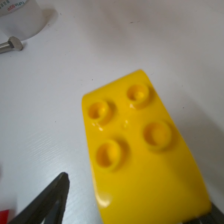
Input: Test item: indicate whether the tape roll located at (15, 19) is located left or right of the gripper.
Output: left
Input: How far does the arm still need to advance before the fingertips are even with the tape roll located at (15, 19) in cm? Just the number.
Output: 22.8
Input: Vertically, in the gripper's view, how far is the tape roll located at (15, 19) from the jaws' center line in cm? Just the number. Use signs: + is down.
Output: -12.7
